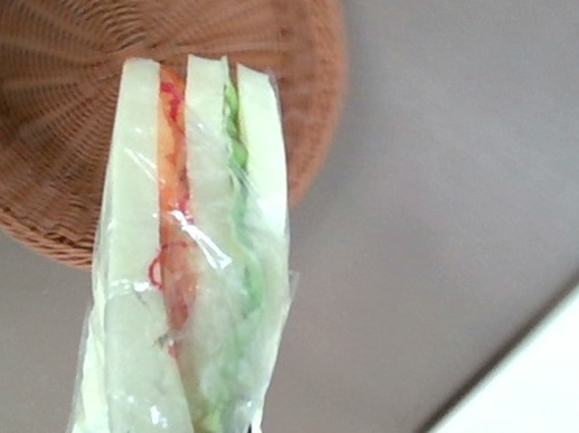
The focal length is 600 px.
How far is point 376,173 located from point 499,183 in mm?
94

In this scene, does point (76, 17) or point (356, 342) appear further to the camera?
point (356, 342)

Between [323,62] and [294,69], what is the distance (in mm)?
34

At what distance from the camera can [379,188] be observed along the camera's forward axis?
466 mm

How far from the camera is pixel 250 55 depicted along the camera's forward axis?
428mm

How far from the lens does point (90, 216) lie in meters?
0.456

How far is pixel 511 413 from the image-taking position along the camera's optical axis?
0.511 meters

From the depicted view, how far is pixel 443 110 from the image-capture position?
44.8 centimetres

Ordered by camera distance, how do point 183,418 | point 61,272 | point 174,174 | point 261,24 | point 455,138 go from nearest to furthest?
point 183,418 < point 174,174 < point 261,24 < point 455,138 < point 61,272

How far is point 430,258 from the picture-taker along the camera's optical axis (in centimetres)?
48.0

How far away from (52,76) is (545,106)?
1.194 feet

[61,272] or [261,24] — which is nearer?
[261,24]

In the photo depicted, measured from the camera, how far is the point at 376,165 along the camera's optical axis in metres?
0.461

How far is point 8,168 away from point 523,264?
1.322ft

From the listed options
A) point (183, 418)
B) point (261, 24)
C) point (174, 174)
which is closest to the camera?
point (183, 418)

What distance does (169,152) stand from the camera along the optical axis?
13.6cm

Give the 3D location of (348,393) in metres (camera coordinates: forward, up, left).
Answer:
(0.516, -0.152, -0.050)

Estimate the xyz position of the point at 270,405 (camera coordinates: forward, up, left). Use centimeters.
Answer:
(52.3, -16.5, 1.6)

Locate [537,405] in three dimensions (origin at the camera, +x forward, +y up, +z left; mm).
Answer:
(508, -160, -209)

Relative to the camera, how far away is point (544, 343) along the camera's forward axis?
0.492 meters

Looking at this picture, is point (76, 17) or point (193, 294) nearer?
point (193, 294)

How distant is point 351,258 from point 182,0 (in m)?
0.232

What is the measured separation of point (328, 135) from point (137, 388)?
1.001 feet
